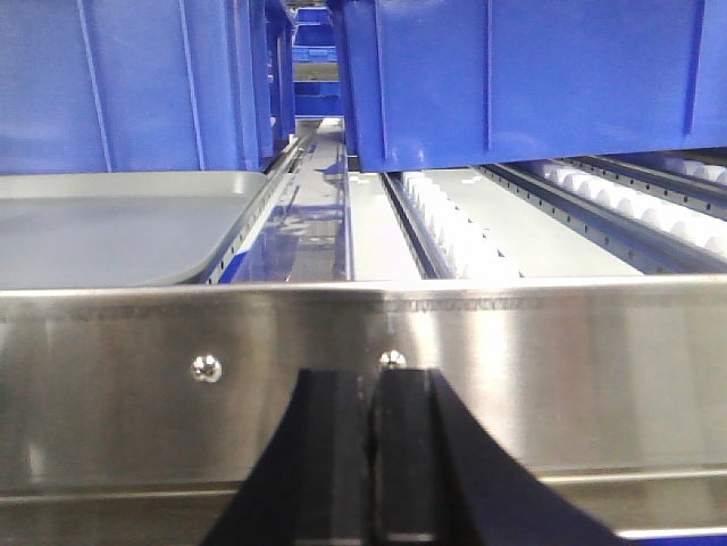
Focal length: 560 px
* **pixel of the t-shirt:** Not in view.
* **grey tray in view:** 1.
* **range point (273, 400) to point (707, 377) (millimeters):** 144
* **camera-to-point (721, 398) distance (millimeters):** 190
